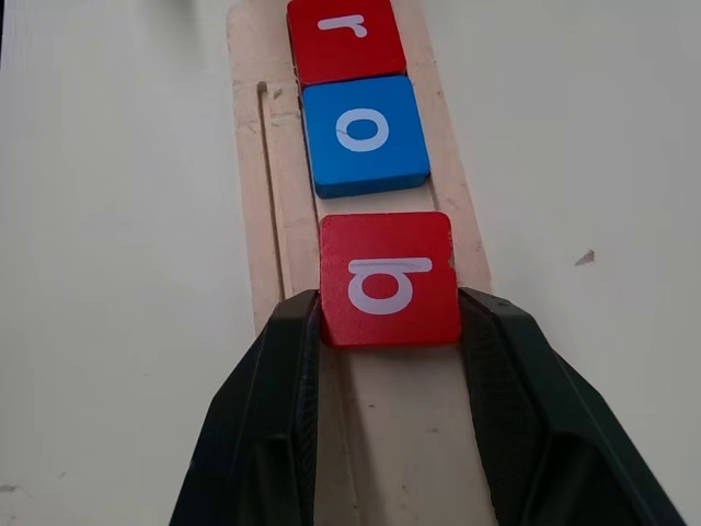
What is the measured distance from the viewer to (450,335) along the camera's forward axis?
0.091 m

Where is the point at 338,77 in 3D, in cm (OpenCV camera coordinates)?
(-0.1, -5.1, 11.9)

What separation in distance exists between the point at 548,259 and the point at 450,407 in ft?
0.188

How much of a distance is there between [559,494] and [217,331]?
3.61 inches

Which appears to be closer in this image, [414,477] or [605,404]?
[605,404]

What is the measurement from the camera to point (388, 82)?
11.9 centimetres

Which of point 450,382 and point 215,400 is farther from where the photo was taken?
point 450,382

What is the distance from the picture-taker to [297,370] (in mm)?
67

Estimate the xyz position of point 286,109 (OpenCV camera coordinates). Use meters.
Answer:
(-0.016, -0.043, 0.122)

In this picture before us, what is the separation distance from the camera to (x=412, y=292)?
0.093 metres

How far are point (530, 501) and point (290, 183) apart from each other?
88mm

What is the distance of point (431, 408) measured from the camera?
0.322 ft

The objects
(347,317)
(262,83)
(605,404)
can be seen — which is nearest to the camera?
(605,404)

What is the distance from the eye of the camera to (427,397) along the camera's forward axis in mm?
99

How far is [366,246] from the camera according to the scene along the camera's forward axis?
0.318ft

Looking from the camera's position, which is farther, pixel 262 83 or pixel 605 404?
pixel 262 83

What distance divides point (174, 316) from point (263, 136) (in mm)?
57

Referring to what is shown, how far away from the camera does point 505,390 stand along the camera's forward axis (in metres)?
0.070

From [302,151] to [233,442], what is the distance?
0.081 meters

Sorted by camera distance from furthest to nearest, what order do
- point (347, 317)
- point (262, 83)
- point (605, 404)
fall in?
point (262, 83) > point (347, 317) > point (605, 404)

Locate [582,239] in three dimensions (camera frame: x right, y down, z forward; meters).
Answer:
(0.071, -0.007, 0.129)

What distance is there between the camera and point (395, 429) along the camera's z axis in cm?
9.7
